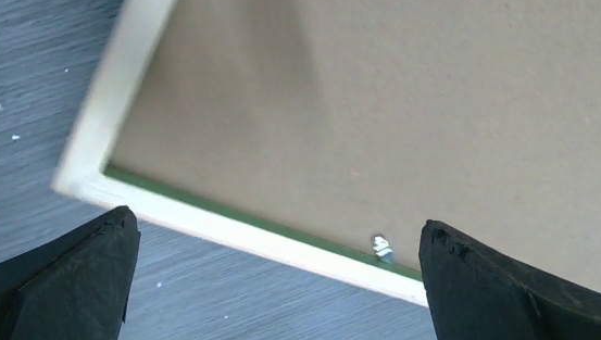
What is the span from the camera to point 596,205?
0.997 ft

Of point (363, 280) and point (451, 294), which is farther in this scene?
point (363, 280)

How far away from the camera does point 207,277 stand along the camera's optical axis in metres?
0.25

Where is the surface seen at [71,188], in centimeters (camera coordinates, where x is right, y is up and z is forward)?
(-10.4, -0.8, 20.9)

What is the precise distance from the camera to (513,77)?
24.4cm

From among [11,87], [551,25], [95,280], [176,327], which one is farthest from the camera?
[176,327]

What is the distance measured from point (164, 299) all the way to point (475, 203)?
0.18 meters

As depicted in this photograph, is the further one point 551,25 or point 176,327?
point 176,327

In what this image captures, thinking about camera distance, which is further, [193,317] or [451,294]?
[193,317]

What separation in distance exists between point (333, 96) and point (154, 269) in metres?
0.13

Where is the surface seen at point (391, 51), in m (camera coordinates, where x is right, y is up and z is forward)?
(0.043, 0.056, 0.221)

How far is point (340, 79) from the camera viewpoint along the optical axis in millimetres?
221

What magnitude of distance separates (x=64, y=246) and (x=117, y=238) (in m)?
0.02

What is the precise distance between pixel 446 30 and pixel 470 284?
0.15 meters

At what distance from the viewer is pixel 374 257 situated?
0.905ft

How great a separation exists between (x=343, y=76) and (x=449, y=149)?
0.250ft

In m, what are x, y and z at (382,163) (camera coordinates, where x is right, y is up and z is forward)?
(0.043, 0.003, 0.248)

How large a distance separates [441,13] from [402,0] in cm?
2.1

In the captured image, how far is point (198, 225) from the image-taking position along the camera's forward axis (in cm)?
23.2

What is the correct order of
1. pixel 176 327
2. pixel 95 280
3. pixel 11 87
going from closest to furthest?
pixel 95 280
pixel 11 87
pixel 176 327

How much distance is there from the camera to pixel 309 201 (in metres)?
0.25

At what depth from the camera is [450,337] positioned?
0.12 m

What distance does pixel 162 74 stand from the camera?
0.651 feet
